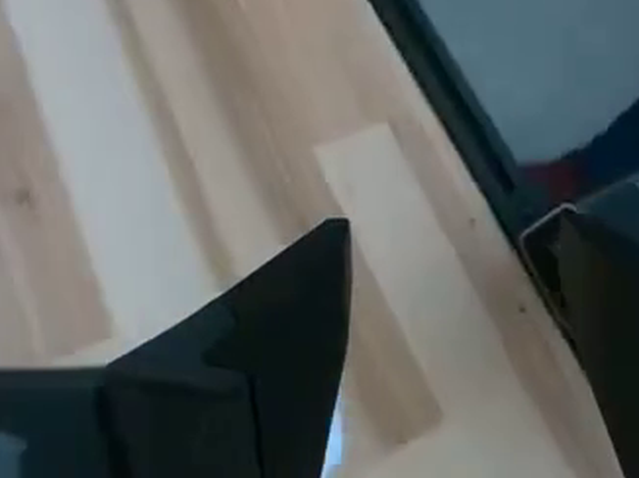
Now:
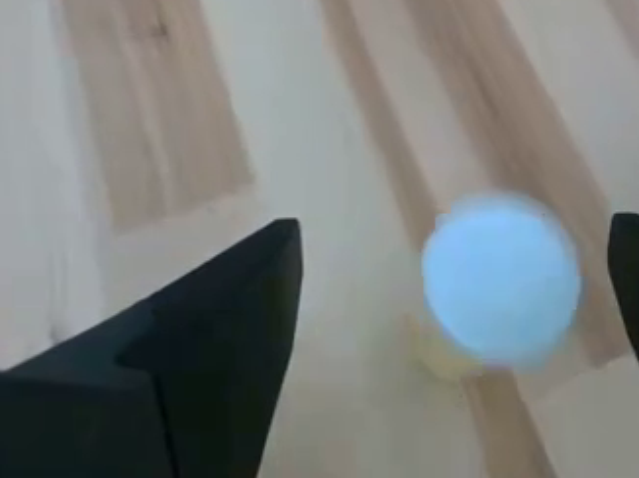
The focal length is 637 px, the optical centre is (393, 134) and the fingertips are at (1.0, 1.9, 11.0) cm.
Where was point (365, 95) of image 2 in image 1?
[208, 245]
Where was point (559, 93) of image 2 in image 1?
[363, 234]
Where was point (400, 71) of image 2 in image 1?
[237, 222]
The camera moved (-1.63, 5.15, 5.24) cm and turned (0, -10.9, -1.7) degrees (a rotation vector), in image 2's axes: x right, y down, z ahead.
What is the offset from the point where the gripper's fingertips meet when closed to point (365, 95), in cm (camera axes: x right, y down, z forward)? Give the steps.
Match in image 1: (208, 245)
Lens distortion: small
Corrected for the turn = (208, 245) rotated by (0, 10.9, 1.7) degrees = (331, 237)
Parallax in y = 237 - 95 = 142 px
Pixels from centre = 237 - 134 = 103 px
Depth = (focal length * move down - pixels from centre * move ahead) / parallax = (637 * 5.15 - 103 * 5.24) / 142 = (3280.55 - 539.72) / 142 = 2740.83 / 142 = 19.3 cm
Right of the camera = (x - centre x) * depth / focal length = (365 - 393) * 19.3 / 637 = -0.8 cm
Down from the camera = (y - centre y) * depth / focal length = (95 - 134) * 19.3 / 637 = -1.2 cm
Offset = (right, down, depth) - fingertips = (-0.8, -1.2, 19.3) - (1.0, 1.9, 11.0) = (-1.8, -3.1, 8.3) cm
Would the fingertips close on that exact spot? no
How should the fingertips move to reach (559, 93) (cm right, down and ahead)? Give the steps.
Match in image 1: (363, 234)
Lens distortion: small
Corrected for the turn = (363, 234) rotated by (0, 10.9, 1.7) degrees = (482, 236)
Parallax in y = 236 - 93 = 143 px
Pixels from centre = 236 - 134 = 102 px
Depth = (focal length * move down - pixels from centre * move ahead) / parallax = (637 * 5.15 - 102 * 5.24) / 143 = (3280.55 - 534.48) / 143 = 2746.07 / 143 = 19.2 cm
Right of the camera = (x - centre x) * depth / focal length = (559 - 393) * 19.2 / 637 = 5.0 cm
Down from the camera = (y - centre y) * depth / focal length = (93 - 134) * 19.2 / 637 = -1.2 cm
Offset = (right, down, depth) - fingertips = (5.0, -1.2, 19.2) - (1.0, 1.9, 11.0) = (4.0, -3.1, 8.2) cm
Would the fingertips close on that exact spot? no
